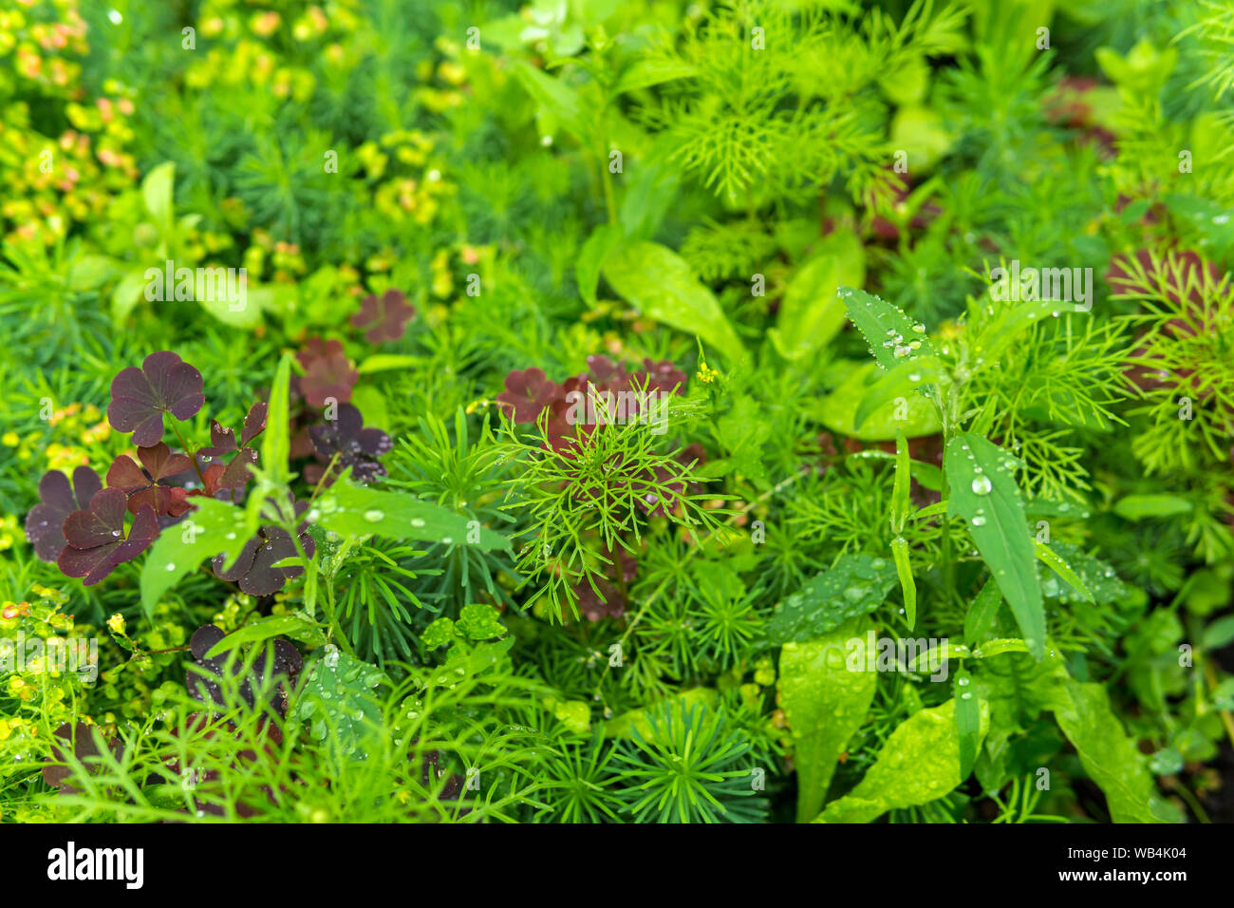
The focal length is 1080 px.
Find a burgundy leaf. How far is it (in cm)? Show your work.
Pixel: (105, 537)
Endpoints: (61, 570), (148, 505)
Apparent size = √((148 - 61)² + (570 - 505)²) = 109 px
Physical size ≈ 2.6 cm
Distance = focal length · physical size / apparent size = 1080 · 2.6 / 109 = 25.8 cm
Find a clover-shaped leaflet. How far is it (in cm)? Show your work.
Pixel: (233, 665)
Endpoints: (190, 666), (297, 673)
Apparent size = √((297 - 190)² + (673 - 666)²) = 107 px
Physical size ≈ 2.5 cm
Distance = focal length · physical size / apparent size = 1080 · 2.5 / 107 = 25.2 cm
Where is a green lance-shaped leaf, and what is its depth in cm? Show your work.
Pixel: (998, 526)
Endpoints: (962, 432), (1041, 652)
Apparent size = √((1041 - 962)² + (652 - 432)²) = 234 px
Physical size ≈ 4.6 cm
Distance = focal length · physical size / apparent size = 1080 · 4.6 / 234 = 21.2 cm
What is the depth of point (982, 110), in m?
0.352
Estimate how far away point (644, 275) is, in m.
0.322
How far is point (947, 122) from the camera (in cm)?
35.9
